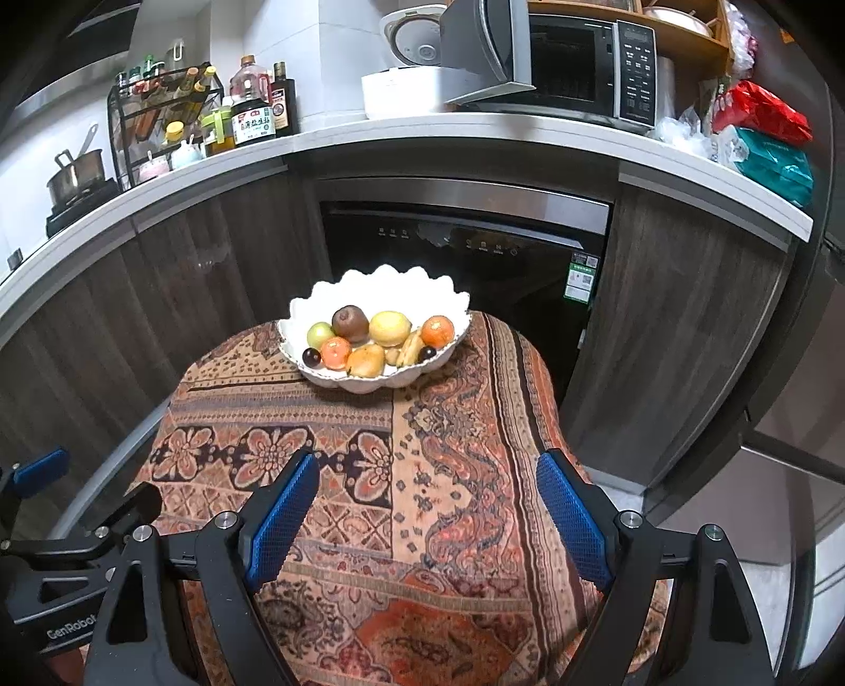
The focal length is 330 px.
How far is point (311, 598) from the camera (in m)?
0.229
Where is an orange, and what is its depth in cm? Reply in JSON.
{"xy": [438, 332], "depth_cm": 44.9}
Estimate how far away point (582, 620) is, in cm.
19.9
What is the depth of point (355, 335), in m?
0.471
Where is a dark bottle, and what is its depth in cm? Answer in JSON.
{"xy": [283, 124], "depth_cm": 62.6}
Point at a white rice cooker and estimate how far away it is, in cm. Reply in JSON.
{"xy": [406, 89], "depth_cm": 59.5}
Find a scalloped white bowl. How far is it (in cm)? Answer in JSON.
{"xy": [412, 294], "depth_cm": 54.7}
